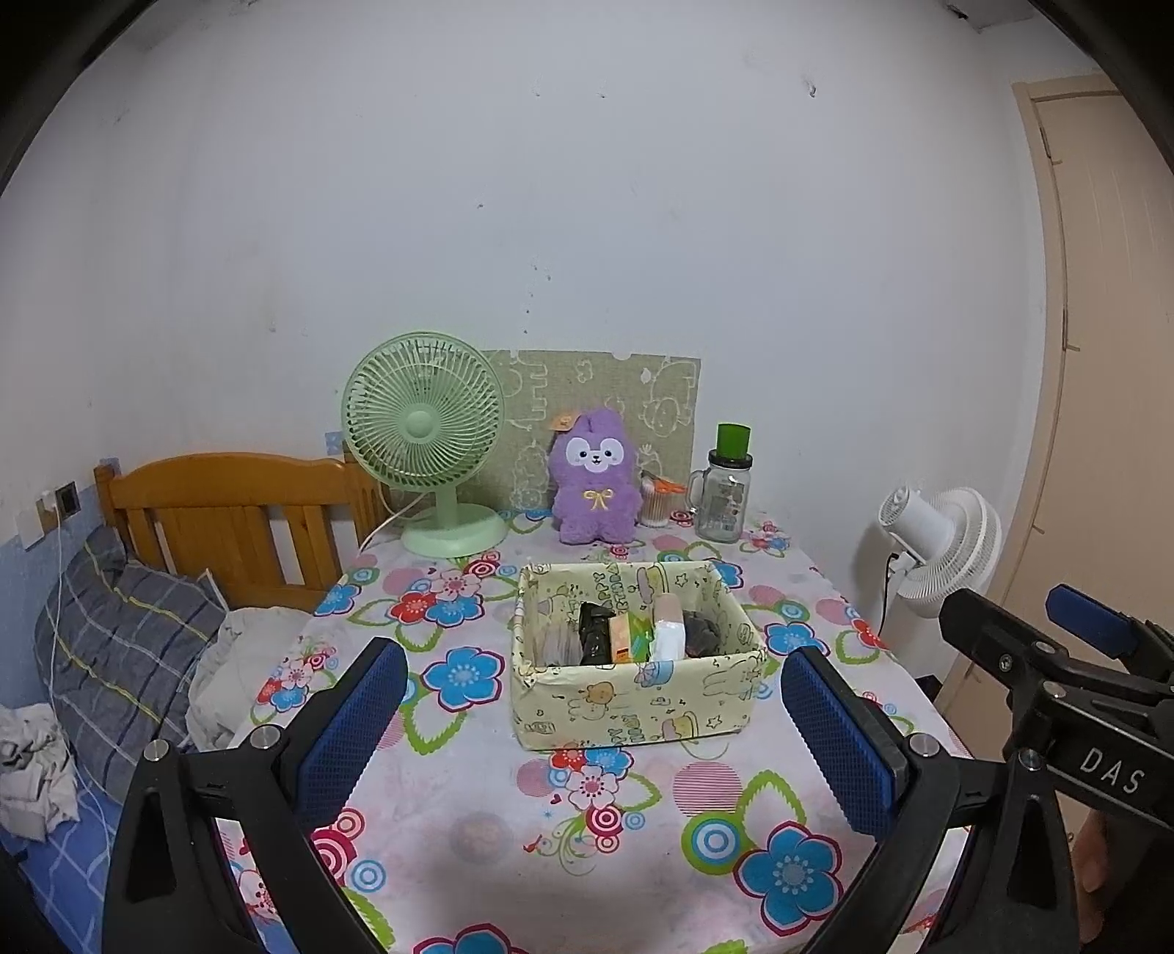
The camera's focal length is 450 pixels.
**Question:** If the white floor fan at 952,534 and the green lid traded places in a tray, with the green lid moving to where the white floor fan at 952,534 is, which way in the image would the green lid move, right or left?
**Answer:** right

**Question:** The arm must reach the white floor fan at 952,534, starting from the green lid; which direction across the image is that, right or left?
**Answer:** right

